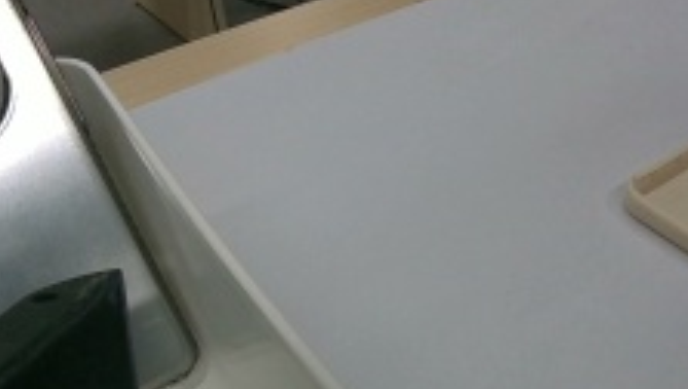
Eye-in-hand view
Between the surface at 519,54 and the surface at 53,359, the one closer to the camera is the surface at 53,359.
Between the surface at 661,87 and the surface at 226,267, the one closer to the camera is the surface at 226,267.
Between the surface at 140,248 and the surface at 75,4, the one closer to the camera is the surface at 140,248.
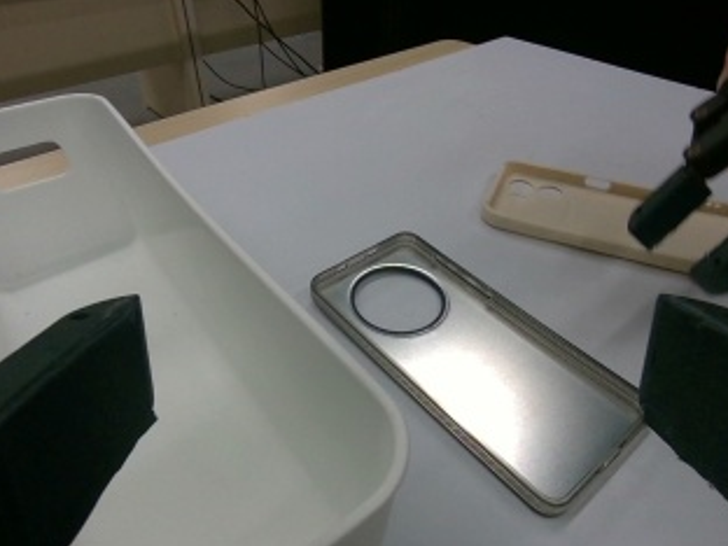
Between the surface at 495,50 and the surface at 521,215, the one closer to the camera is the surface at 521,215.
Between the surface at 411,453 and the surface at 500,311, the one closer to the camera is the surface at 411,453.
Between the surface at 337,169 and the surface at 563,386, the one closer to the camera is the surface at 563,386.
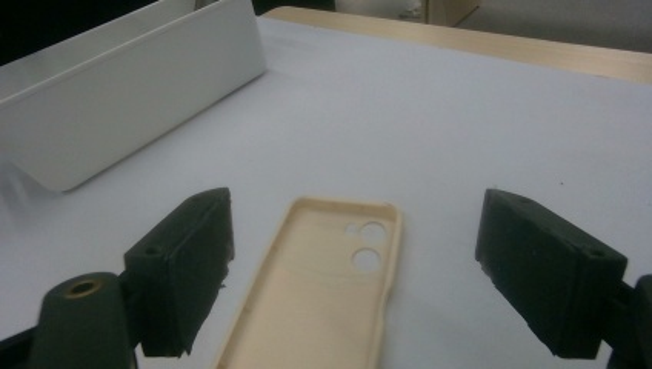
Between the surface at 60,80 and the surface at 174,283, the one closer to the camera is the surface at 174,283.
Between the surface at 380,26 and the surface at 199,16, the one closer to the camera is the surface at 199,16.
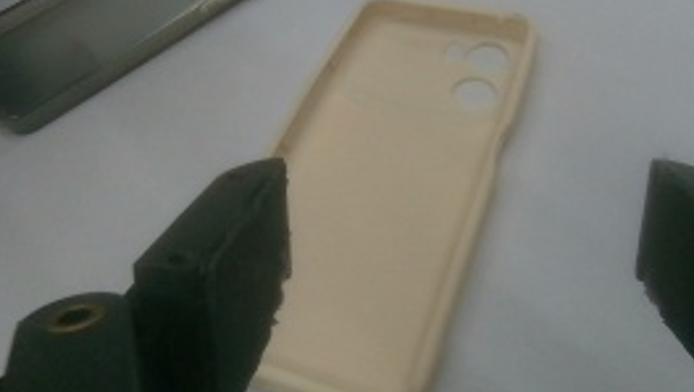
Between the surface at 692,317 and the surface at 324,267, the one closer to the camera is the surface at 692,317.
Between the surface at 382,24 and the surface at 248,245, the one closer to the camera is the surface at 248,245.
